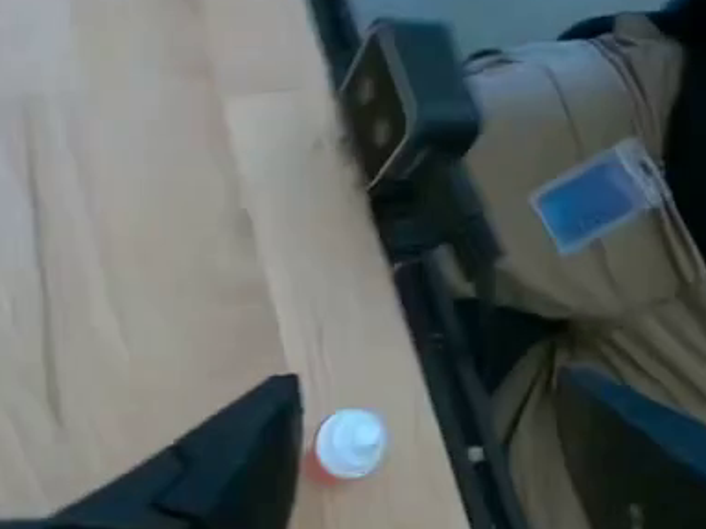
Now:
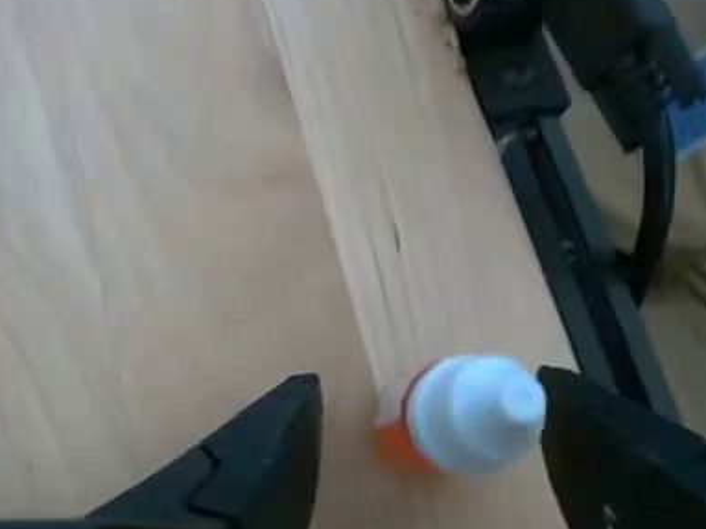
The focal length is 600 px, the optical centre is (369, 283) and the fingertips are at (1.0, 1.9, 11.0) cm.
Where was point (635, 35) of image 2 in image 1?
[462, 219]
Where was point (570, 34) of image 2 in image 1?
[430, 208]
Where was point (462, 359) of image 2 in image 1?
[345, 411]
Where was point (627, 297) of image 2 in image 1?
[472, 369]
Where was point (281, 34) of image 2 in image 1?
[251, 196]
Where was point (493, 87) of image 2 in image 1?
[391, 229]
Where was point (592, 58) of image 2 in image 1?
[442, 225]
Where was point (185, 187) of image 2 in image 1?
[184, 301]
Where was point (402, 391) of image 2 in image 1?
[315, 430]
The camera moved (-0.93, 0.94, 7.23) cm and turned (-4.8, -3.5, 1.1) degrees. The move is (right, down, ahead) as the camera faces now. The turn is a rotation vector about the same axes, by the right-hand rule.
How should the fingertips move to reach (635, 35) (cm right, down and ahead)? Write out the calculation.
Match in image 1: (462, 219)
Lens distortion: small
Without the rotation = (462, 219) rotated by (4.8, 3.5, -1.1) degrees = (500, 164)
Parallax in x = 500 - 635 = -135 px
Pixels from centre = 500 - 369 = 131 px
Depth = (focal length * move right - pixels from centre * move ahead) / parallax = (600 * (-0.93) - 131 * 7.23) / (-135) = (-558 - 947.13) / (-135) = -1505.13 / (-135) = 11.1 cm
Right of the camera = (x - centre x) * depth / focal length = (635 - 369) * 11.1 / 600 = 4.9 cm
Down from the camera = (y - centre y) * depth / focal length = (35 - 283) * 11.1 / 600 = -4.6 cm
Offset = (right, down, depth) - fingertips = (4.9, -4.6, 11.1) - (1.0, 1.9, 11.0) = (3.9, -6.5, 0.1) cm
Would the fingertips close on that exact spot? no
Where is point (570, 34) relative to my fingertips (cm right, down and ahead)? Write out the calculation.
Match in image 1: (430, 208)
Lens distortion: small
Without the rotation = (430, 208) rotated by (4.8, 3.5, -1.1) degrees = (466, 154)
Parallax in y = 154 - 34 = 120 px
Pixels from centre = 154 - 283 = -129 px
Depth = (focal length * move down - pixels from centre * move ahead) / parallax = (600 * 0.94 - (-129) * 7.23) / 120 = (564 - (-932.67)) / 120 = 1496.67 / 120 = 12.5 cm
Right of the camera = (x - centre x) * depth / focal length = (570 - 369) * 12.5 / 600 = 4.2 cm
Down from the camera = (y - centre y) * depth / focal length = (34 - 283) * 12.5 / 600 = -5.2 cm
Offset = (right, down, depth) - fingertips = (4.2, -5.2, 12.5) - (1.0, 1.9, 11.0) = (3.2, -7.1, 1.5) cm
Would the fingertips close on that exact spot? no
